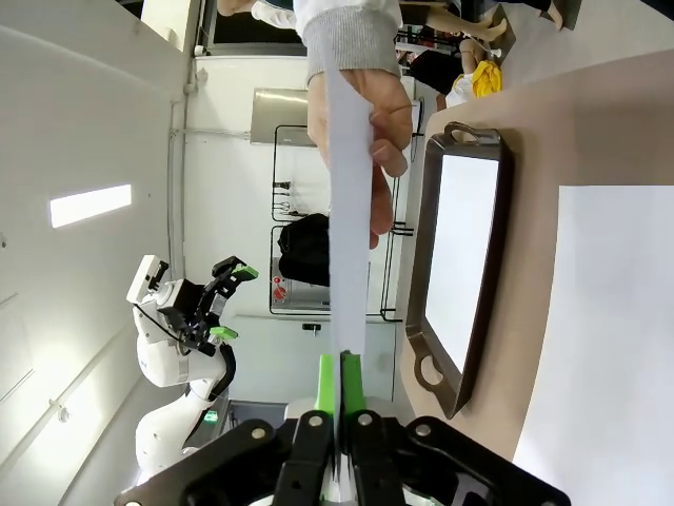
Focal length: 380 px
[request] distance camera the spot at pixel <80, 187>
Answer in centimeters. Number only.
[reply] 219.4
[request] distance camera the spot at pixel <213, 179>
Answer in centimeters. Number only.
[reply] 429.7
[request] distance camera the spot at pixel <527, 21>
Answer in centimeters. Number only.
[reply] 163.2
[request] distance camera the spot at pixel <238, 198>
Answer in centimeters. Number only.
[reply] 435.4
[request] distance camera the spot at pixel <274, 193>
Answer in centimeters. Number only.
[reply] 434.0
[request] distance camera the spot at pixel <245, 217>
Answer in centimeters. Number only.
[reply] 440.5
